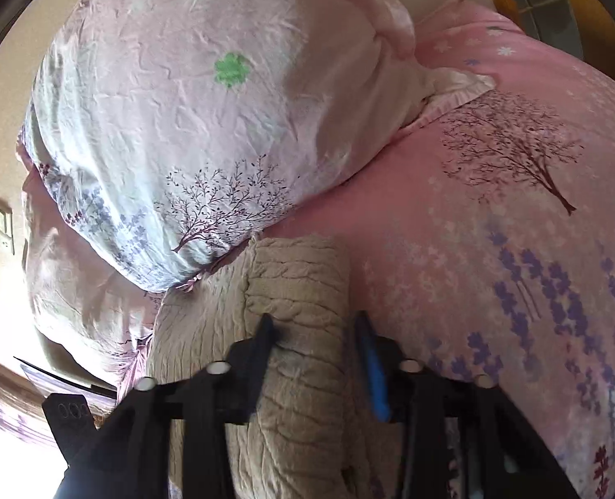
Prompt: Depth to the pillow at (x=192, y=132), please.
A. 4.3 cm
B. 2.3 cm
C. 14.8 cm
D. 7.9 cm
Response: C

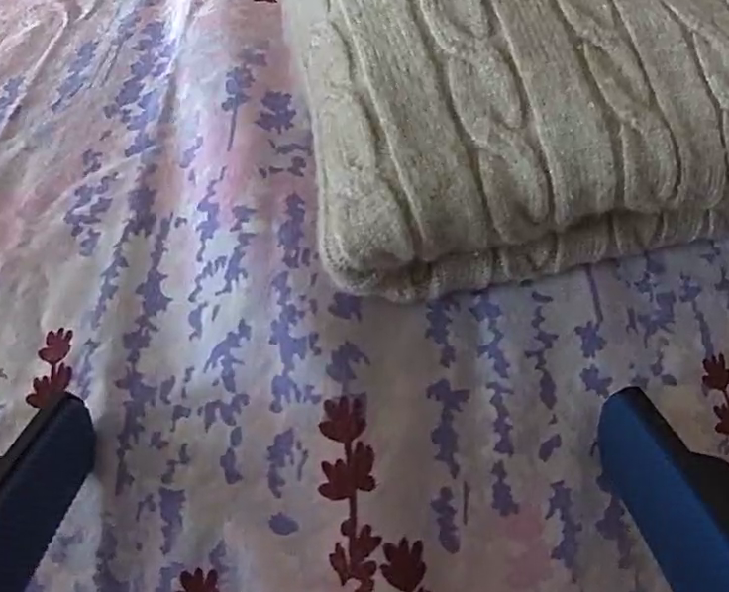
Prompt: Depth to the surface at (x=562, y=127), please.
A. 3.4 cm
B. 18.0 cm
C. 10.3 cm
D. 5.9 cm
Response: C

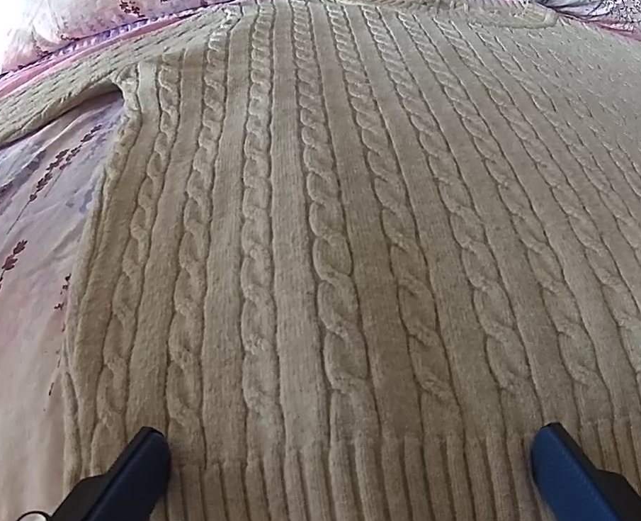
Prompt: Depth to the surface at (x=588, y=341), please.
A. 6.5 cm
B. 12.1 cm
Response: B

